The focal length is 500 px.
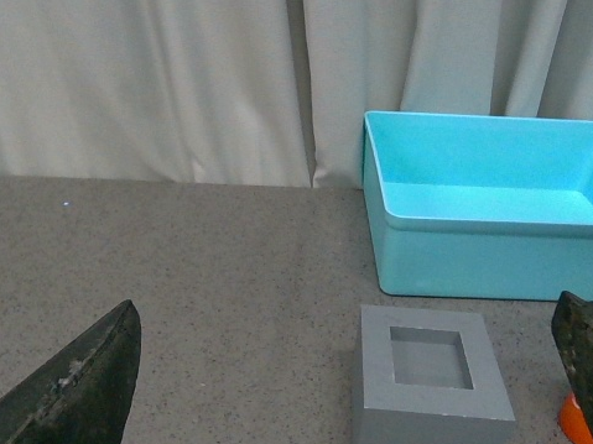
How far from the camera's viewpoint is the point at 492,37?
56.6 cm

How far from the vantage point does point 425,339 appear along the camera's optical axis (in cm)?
35.2

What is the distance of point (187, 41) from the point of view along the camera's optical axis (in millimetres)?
571

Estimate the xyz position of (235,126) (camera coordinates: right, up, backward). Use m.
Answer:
(-0.077, 0.121, -0.630)

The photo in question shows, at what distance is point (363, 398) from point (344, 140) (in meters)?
0.372

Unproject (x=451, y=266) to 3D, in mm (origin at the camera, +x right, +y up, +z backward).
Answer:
(144, -42, -461)

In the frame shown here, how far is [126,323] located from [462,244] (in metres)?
0.396

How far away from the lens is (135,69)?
59.4 cm

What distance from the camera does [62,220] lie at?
0.586 meters

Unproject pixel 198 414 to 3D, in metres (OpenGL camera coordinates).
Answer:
(-0.074, -0.146, -0.373)

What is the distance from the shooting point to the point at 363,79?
580 mm

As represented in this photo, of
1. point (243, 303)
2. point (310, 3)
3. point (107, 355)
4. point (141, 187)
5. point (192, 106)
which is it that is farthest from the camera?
point (141, 187)

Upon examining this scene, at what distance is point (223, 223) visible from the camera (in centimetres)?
59.2

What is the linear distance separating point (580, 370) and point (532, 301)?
1.444 feet

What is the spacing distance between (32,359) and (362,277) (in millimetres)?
313

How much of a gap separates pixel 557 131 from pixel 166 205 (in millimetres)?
508

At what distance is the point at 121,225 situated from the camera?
0.580 metres

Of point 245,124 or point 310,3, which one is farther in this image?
point 245,124

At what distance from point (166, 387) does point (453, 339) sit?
0.739 feet

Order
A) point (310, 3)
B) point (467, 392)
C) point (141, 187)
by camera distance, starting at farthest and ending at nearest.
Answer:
point (141, 187)
point (310, 3)
point (467, 392)

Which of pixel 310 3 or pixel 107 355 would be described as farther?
pixel 310 3

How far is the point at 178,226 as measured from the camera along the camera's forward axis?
58.4cm

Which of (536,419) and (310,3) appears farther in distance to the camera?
(310,3)
